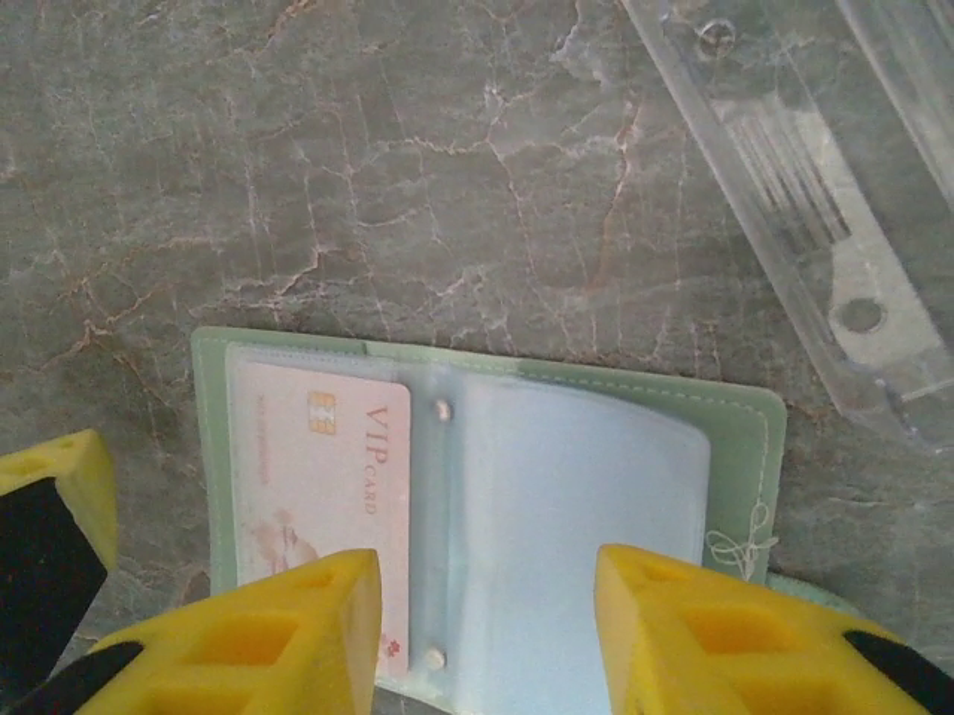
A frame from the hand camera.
- distance left right from fingers to the card holder near 596,492, in mm?
- 27 millimetres right, approximately.
- What forward distance along the tool axis separates the fingertips from the card holder near 596,492, in mm?
- The card holder near 596,492: 42 millimetres.
